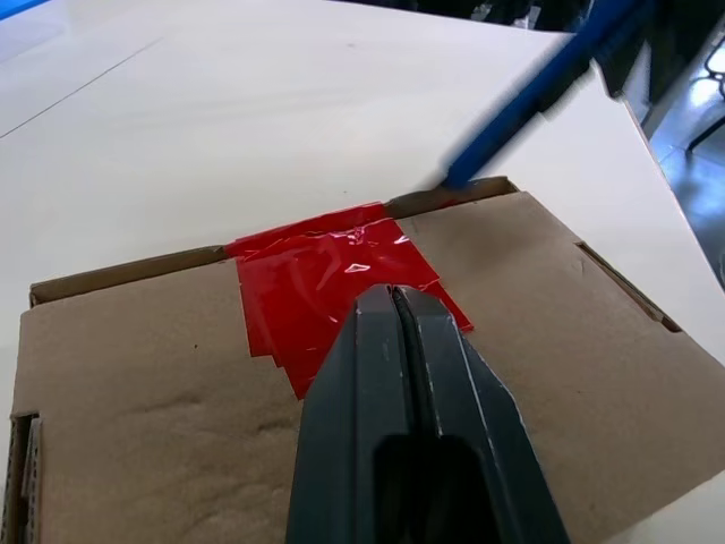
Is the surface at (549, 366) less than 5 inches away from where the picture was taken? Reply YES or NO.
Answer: YES
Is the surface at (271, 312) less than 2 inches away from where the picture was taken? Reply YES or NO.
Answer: NO
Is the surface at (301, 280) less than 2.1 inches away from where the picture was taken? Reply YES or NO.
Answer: NO
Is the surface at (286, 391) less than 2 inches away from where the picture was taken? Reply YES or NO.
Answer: NO
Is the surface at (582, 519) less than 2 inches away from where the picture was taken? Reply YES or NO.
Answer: NO
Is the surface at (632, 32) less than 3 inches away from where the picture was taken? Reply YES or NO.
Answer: NO
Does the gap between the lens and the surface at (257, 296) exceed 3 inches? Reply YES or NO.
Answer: YES
